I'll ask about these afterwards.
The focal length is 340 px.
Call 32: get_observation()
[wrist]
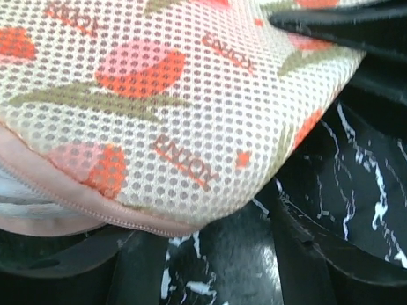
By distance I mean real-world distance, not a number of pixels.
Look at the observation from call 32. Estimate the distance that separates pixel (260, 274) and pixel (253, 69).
12.0 cm.

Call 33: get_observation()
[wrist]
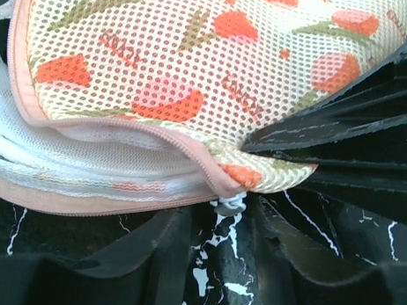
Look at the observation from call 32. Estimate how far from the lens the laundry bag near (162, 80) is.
11.6 cm.

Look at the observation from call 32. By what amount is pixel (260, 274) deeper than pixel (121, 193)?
9.4 cm.

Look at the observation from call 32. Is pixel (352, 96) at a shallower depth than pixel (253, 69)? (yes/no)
No.

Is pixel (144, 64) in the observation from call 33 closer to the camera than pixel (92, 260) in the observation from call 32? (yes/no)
No.

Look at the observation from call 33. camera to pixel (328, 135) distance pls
12.0 cm.

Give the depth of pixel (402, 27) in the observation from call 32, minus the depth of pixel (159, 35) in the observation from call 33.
-2.1 cm.

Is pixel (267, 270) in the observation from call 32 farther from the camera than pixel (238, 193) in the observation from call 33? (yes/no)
Yes.

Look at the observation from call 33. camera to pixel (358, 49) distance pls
16.2 cm.

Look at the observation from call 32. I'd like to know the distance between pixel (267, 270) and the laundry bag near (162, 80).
13.1 cm.

